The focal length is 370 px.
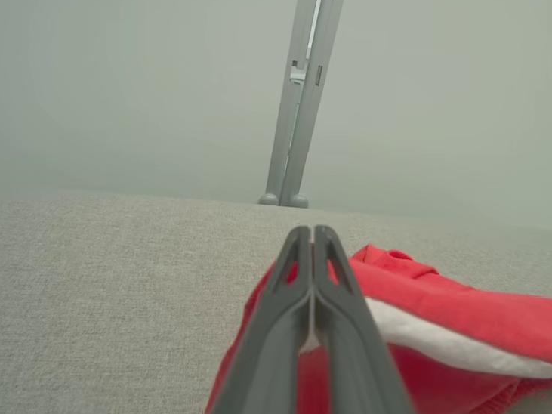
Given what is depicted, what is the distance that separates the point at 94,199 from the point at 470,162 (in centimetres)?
76.0

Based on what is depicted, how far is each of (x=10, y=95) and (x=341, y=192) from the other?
2.037 feet

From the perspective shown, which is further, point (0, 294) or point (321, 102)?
point (321, 102)

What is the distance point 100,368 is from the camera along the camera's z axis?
216mm

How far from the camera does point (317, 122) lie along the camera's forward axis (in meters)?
0.724

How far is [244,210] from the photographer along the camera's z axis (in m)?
0.431

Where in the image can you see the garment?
(481, 329)

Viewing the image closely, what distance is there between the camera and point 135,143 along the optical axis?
2.246 feet

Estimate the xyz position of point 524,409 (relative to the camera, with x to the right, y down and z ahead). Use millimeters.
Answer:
(169, 138, 233)

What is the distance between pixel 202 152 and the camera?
0.713 m

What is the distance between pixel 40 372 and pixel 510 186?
38.12 inches

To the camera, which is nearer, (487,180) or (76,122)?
(76,122)

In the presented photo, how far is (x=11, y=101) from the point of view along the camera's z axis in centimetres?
61.9

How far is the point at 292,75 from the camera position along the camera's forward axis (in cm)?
67.2

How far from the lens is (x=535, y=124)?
2.587 feet

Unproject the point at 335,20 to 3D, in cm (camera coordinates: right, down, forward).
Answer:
(10.3, -32.1, 63.8)

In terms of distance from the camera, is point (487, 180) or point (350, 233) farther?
point (487, 180)

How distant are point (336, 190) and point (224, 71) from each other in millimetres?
334
